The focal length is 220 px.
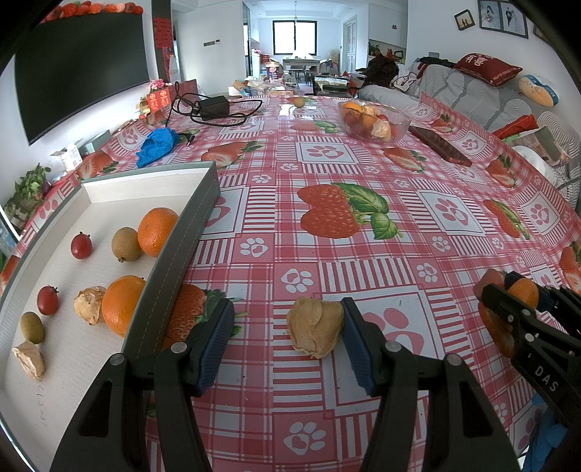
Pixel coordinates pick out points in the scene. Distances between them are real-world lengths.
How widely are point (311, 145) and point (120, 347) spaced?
12.16 inches

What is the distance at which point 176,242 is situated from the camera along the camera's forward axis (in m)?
0.125

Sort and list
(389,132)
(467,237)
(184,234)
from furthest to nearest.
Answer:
(389,132)
(467,237)
(184,234)

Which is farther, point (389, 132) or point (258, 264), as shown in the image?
point (389, 132)

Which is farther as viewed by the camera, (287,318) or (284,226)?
(284,226)

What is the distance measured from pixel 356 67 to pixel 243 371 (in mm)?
5581

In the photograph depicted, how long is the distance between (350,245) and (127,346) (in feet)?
0.503

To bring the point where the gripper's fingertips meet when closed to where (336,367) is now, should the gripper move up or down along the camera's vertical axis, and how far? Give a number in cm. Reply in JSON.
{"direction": "down", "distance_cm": 2.8}

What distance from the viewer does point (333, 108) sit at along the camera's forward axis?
0.464 m

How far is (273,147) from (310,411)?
289mm

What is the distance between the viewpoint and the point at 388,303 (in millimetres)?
125

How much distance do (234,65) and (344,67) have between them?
2832 millimetres

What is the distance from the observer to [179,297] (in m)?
0.131

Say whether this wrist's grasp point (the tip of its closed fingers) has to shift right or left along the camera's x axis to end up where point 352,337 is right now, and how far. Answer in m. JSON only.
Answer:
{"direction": "right", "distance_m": 0.030}

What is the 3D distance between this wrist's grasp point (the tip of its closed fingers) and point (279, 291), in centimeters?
0.9

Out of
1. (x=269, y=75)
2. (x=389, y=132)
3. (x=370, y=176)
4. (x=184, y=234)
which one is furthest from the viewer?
(x=269, y=75)

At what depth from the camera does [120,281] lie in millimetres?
100

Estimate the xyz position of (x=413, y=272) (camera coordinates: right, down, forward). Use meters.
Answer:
(0.092, 0.018, 0.140)

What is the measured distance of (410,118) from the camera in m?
0.478

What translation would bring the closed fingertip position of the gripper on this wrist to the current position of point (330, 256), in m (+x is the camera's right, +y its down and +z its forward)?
(0.032, -0.028, 0.022)

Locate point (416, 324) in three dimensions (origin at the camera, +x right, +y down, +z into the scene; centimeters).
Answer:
(8.0, 4.7, 11.3)

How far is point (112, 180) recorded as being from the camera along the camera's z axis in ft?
0.637

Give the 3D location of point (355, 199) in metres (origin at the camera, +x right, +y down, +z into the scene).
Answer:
(0.065, -0.044, 0.195)

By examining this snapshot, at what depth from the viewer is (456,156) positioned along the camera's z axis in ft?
0.946

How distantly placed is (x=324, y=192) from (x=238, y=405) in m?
0.185

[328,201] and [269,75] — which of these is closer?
[328,201]

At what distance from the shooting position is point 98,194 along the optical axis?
0.205 metres
